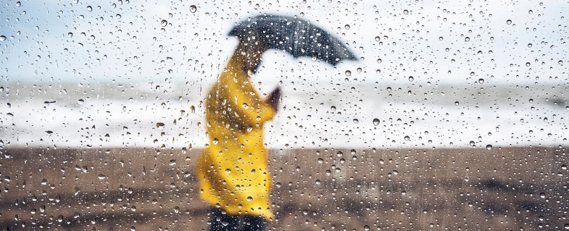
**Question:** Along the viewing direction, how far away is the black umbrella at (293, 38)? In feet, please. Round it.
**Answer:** approx. 7 ft

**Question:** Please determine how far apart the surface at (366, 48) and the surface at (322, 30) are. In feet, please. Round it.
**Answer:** approx. 1 ft

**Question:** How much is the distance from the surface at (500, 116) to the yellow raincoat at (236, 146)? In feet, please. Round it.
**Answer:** approx. 5 ft

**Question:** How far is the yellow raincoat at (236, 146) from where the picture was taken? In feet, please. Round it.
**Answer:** approx. 8 ft

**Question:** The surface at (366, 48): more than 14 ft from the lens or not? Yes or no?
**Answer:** no

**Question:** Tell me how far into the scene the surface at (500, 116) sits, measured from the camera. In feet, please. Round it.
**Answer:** approx. 7 ft

